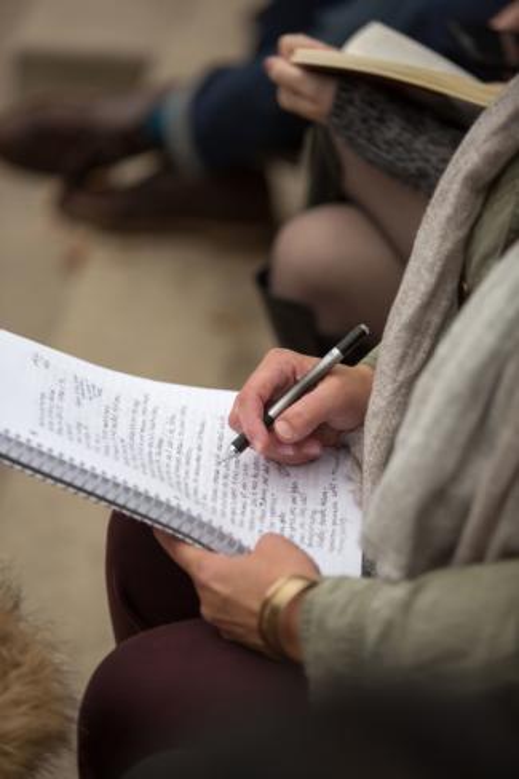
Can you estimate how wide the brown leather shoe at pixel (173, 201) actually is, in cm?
Around 8.4 centimeters, I'd say.

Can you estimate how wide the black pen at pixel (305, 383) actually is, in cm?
Around 1.1 centimeters, I'd say.

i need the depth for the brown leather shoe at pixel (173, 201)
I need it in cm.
I'd estimate 223.5 centimeters.

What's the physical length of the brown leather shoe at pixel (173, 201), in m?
Somewhere around 0.282 meters.

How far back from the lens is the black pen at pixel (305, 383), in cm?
Approximately 126.9 centimeters.

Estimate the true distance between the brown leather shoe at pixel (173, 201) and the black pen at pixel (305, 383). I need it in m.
I get 1.009 meters.

